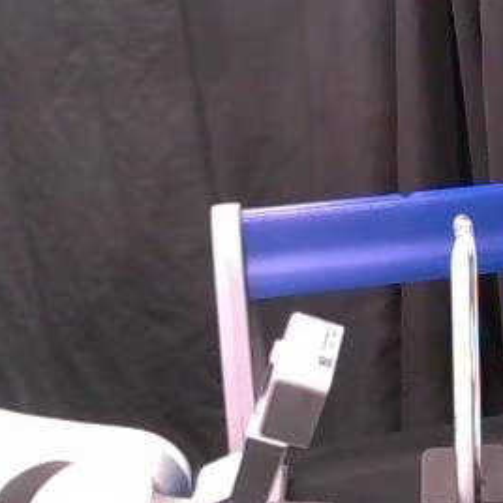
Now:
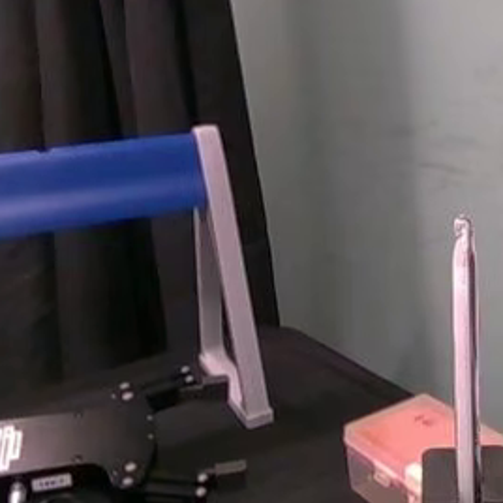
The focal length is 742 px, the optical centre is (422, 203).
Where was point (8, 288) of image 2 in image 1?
[358, 316]
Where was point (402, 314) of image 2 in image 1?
out of view
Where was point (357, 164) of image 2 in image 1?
out of view
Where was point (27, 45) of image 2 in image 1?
[387, 82]
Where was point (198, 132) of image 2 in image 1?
out of view
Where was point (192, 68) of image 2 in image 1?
out of view
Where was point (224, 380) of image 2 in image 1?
out of view
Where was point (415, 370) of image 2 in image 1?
out of view
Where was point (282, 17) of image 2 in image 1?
out of view
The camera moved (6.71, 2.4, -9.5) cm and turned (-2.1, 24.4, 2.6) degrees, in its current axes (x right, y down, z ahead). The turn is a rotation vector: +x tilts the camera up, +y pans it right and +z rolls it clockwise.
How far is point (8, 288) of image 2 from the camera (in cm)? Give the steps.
In image 1: (358, 316)
Lens distortion: small
Corrected for the turn = (358, 316) rotated by (2.1, -24.4, -2.6) degrees = (12, 313)
Disparity in y = 313 − 288 = 25 px
Pixels from centre = 313 − 203 = 110 px
Depth = (focal length × move down − pixels from centre × move ahead) / disparity = (742 × 2.4 − 110 × (-9.5)) / 25 = (1780.8 − (-1045)) / 25 = 2825.8 / 25 = 113.0 cm
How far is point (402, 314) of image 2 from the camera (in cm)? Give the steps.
In image 1: out of view, so can't triangulate
Estimated depth ≈ 123.0 cm
